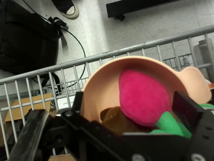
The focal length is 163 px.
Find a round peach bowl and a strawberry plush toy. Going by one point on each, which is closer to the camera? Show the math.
Round peach bowl: at (100, 89), depth: about 19.9 cm
Strawberry plush toy: at (144, 96), depth: about 16.3 cm
Compare the depths: 16.3 < 19.9
Closer to the camera: strawberry plush toy
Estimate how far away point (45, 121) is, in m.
0.106
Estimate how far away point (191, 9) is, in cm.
84.2
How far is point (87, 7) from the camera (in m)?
0.954
